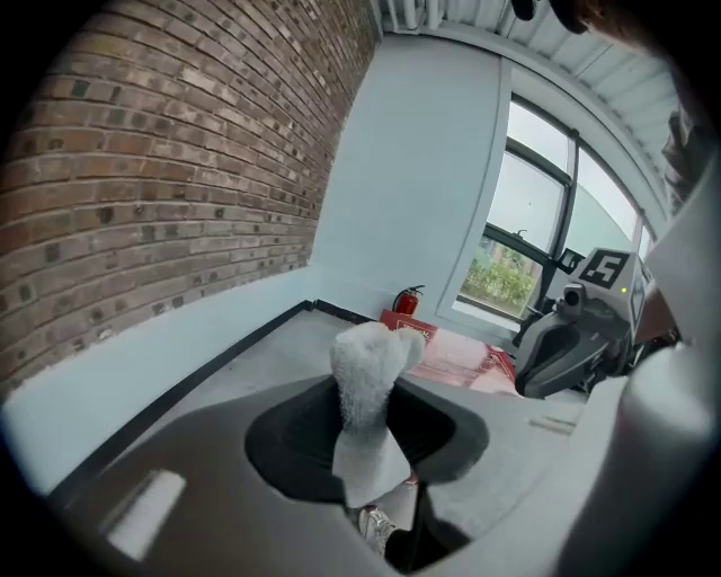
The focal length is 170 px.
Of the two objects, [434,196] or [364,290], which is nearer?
[434,196]

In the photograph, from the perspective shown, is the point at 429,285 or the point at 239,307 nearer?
the point at 239,307

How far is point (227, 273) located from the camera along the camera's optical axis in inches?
24.29

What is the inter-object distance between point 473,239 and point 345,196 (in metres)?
0.95

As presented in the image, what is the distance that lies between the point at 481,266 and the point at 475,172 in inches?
31.33

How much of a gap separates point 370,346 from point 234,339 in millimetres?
913

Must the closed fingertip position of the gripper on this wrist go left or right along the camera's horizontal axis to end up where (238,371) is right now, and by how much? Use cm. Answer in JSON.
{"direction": "left", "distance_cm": 60.1}

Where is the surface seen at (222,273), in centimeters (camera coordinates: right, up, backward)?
(-59.3, 7.6, -59.4)

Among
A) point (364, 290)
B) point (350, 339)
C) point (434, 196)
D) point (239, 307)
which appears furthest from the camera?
point (364, 290)

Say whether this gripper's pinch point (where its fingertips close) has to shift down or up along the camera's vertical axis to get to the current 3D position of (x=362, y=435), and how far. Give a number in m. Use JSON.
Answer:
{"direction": "down", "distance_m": 0.037}

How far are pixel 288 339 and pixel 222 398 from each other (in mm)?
507

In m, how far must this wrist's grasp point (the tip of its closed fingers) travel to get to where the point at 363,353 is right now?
0.04

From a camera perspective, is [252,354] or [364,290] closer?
[252,354]

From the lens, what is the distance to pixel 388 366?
8.0 centimetres

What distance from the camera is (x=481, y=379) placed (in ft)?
0.84

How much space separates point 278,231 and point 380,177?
766 mm

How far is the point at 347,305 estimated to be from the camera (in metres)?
1.36

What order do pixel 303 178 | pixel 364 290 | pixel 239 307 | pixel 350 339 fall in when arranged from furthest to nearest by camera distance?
pixel 364 290 → pixel 303 178 → pixel 239 307 → pixel 350 339

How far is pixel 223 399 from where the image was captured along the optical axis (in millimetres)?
506

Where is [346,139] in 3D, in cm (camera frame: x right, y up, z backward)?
(-12.5, 112.9, -100.5)

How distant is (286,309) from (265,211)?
2.153 ft

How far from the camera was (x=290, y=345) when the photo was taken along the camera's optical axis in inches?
36.97

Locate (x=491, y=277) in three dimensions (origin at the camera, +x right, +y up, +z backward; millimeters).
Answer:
(1181, 125, -1344)

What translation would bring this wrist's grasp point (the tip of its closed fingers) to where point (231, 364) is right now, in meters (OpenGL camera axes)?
(-0.654, -0.306, -0.562)

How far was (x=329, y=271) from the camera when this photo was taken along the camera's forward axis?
1.31m

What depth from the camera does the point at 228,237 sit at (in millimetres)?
565

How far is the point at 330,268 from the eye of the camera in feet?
4.29
